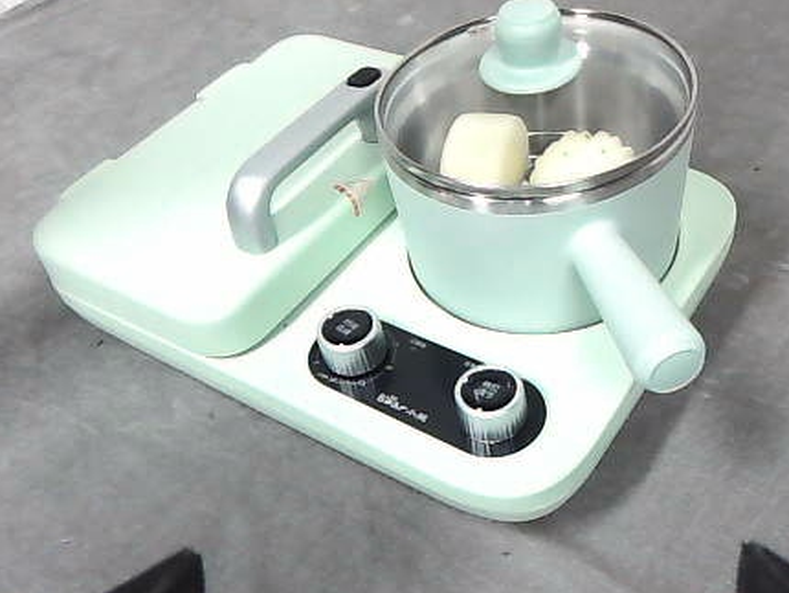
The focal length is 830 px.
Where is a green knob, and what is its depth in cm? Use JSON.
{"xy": [529, 39], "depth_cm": 37.2}
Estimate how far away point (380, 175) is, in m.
0.484
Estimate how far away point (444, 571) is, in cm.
40.5
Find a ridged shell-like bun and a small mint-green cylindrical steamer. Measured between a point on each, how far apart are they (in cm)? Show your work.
Ridged shell-like bun: at (582, 156), depth: about 41.6 cm
Small mint-green cylindrical steamer: at (538, 195), depth: about 36.0 cm
Difference in the image plane: about 4.1 cm
Depth difference = 41.6 - 36.0 = 5.6 cm
Distance = sqrt(difference in the image plane^2 + depth difference^2) = sqrt(4.1^2 + 5.6^2) = 6.9 cm
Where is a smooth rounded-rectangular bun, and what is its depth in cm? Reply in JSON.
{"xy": [487, 147], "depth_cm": 42.9}
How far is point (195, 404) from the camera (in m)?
0.494
